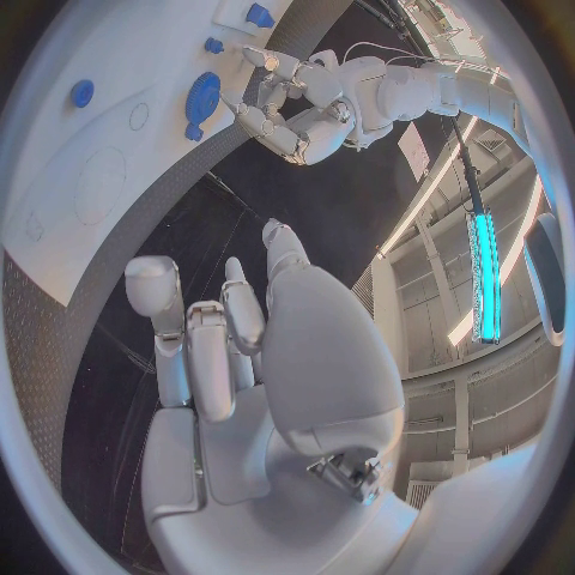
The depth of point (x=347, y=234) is 40.2 inches.
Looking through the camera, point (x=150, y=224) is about 8.0 inches away.
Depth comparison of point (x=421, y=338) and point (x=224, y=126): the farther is point (x=421, y=338).
